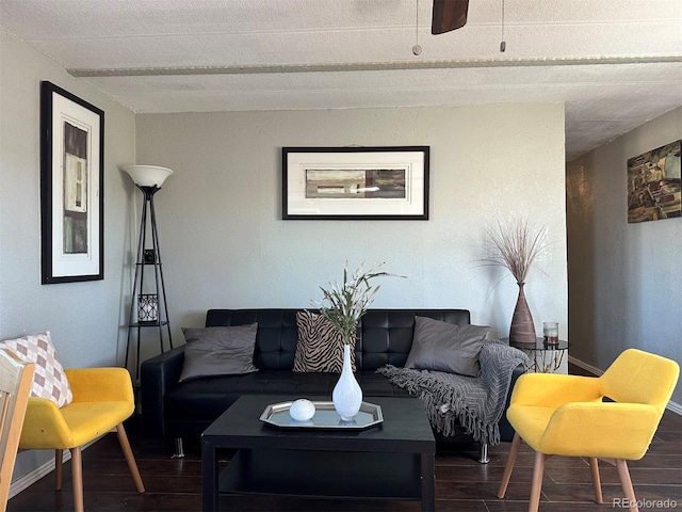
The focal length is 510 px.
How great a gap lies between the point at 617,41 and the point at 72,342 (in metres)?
3.63

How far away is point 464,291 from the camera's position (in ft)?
12.8

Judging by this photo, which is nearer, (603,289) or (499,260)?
(499,260)

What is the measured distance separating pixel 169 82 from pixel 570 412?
3061mm

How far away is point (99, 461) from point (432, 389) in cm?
201

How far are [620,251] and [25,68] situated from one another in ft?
15.9

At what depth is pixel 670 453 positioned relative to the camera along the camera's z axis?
310 centimetres

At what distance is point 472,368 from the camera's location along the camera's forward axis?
10.5ft

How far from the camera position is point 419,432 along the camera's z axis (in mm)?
2092

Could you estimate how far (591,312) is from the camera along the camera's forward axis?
533 centimetres

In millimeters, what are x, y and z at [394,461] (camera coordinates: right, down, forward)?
(250, 954, 2367)

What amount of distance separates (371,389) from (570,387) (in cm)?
107

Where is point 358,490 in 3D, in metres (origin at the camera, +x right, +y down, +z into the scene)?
(0.07, 0.97, 2.12)

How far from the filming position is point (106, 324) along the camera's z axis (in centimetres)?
361

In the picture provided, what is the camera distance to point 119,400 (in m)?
2.67

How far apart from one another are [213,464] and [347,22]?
2149 mm

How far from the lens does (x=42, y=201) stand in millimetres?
2879

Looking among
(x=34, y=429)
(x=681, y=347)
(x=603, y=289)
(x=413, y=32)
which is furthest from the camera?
(x=603, y=289)

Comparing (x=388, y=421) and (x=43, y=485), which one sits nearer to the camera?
(x=388, y=421)

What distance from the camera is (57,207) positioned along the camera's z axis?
9.86 ft

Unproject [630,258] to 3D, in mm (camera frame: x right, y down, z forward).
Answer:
(2593, 24, 4562)

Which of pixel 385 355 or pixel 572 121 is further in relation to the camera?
pixel 572 121

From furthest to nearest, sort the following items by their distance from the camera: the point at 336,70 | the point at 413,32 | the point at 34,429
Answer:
the point at 336,70 > the point at 413,32 > the point at 34,429
